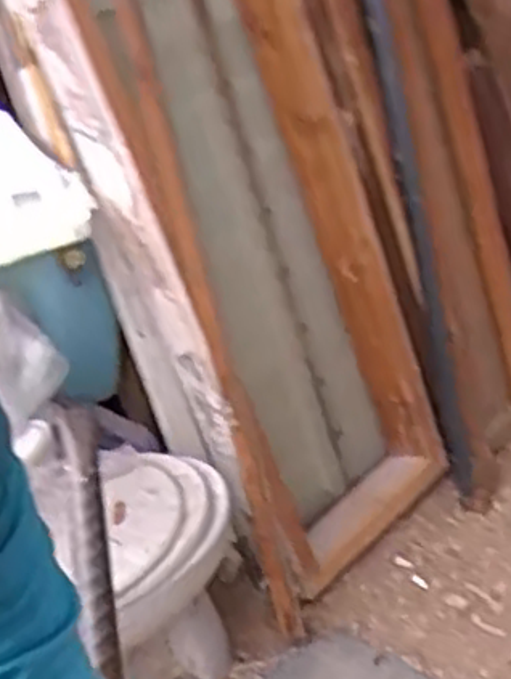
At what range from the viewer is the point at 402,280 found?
207.7cm

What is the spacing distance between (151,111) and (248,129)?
0.394 metres

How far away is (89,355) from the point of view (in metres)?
1.925

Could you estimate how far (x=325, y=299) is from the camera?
204.5 cm

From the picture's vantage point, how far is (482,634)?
1774mm

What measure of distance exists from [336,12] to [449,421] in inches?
32.67

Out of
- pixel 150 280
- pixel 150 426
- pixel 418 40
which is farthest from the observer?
pixel 418 40

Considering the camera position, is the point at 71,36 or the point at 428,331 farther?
the point at 428,331

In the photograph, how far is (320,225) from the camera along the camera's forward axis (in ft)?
6.625

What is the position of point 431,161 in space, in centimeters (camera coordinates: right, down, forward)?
(39.7, -39.6, 236.4)

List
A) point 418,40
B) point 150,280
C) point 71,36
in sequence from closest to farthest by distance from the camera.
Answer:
point 71,36
point 150,280
point 418,40

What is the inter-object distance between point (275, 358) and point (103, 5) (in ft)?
2.503

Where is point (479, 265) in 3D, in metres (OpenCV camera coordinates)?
(0.521, -0.167, 2.399)

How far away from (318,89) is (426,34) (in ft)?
1.395

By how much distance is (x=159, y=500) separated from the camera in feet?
5.272

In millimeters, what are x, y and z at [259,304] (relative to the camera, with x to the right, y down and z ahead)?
(8, -67, 2044)

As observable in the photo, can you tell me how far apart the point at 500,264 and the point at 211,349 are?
0.942 meters

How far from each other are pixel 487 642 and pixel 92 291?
95.4 cm

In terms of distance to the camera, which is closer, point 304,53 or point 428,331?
point 304,53

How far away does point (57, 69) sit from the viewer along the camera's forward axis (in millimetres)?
1650

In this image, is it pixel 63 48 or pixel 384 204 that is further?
pixel 384 204

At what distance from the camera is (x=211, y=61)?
1968 mm

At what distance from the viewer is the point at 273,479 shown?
1.850 m
